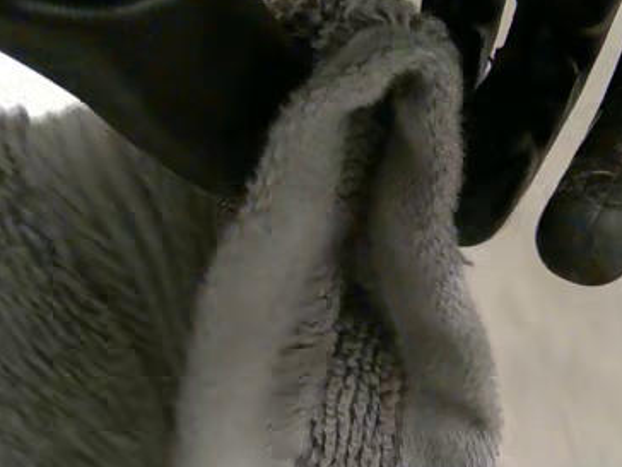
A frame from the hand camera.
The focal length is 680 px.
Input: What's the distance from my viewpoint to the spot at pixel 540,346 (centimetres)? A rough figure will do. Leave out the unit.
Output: 59
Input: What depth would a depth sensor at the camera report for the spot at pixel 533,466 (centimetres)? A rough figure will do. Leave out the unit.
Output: 61
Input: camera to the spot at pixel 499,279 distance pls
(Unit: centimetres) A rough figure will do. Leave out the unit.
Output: 60
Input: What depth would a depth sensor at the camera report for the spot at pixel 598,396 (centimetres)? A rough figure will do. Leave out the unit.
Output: 58
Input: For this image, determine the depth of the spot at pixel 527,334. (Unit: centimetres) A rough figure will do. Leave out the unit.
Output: 60
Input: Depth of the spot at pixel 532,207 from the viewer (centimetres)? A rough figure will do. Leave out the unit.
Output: 58
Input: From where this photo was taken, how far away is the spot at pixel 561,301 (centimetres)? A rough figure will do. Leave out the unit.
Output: 58
